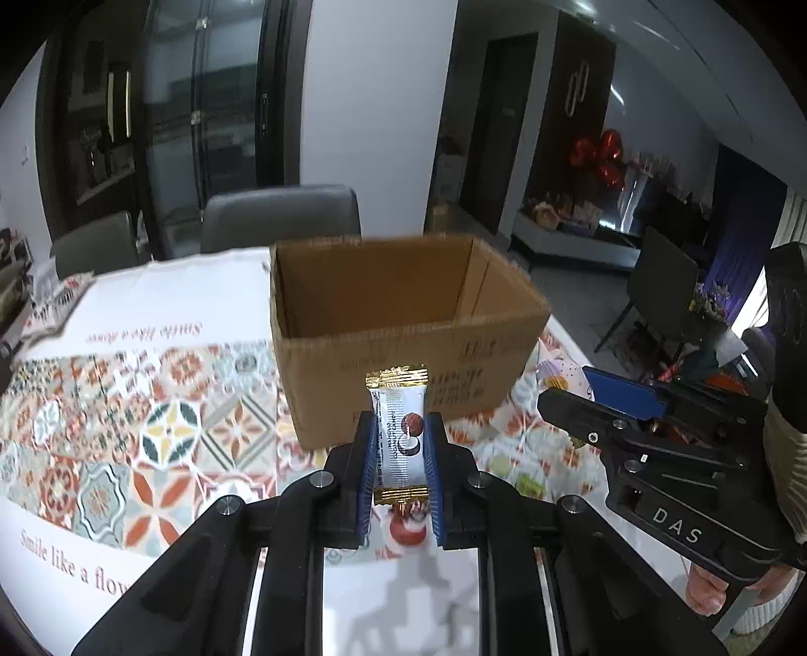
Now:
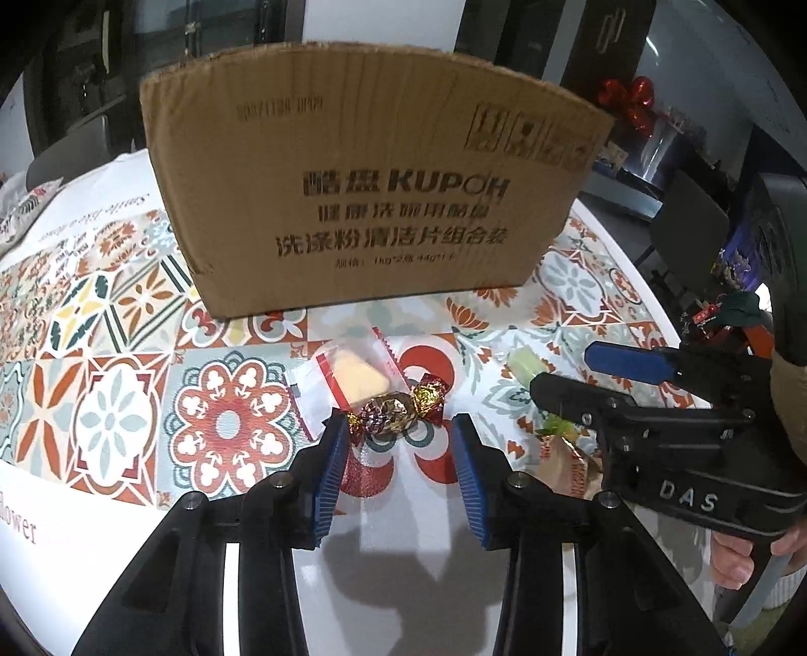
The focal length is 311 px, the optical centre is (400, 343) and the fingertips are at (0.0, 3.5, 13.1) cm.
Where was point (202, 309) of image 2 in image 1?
[291, 443]
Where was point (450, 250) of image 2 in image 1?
[449, 405]
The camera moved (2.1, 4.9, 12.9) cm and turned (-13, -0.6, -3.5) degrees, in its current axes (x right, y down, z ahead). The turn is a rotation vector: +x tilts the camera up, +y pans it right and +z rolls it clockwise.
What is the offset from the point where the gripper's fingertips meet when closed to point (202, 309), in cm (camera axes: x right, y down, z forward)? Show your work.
In image 1: (291, 443)
Lens distortion: too large to triangulate
Estimated depth ≈ 17.8 cm
Right of the camera ≈ -13.3 cm
Down from the camera ≈ -2.3 cm
Offset = (right, down, depth) - fingertips = (-13.3, -2.3, 17.8) - (0.0, 3.5, 13.1) = (-13.3, -5.8, 4.7) cm
Between the fingers? no
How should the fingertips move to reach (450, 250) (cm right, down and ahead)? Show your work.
In image 1: (449, 405)
Lens distortion: small
Without the rotation = (449, 405) rotated by (13, 0.6, 3.5) degrees = (450, 337)
Shift in y = 337 - 250 = 87 px
Pixels from centre = 337 - 343 = -6 px
Depth = (focal length * move down - pixels from centre * move ahead) / shift = (311 * 4.9 - (-6) * 12.9) / 87 = (1523.9 - (-77.4)) / 87 = 1601.3 / 87 = 18.4 cm
Right of the camera ≈ 3.1 cm
Down from the camera ≈ -5.7 cm
Offset = (right, down, depth) - fingertips = (3.1, -5.7, 18.4) - (0.0, 3.5, 13.1) = (3.1, -9.2, 5.3) cm
Between the fingers? no
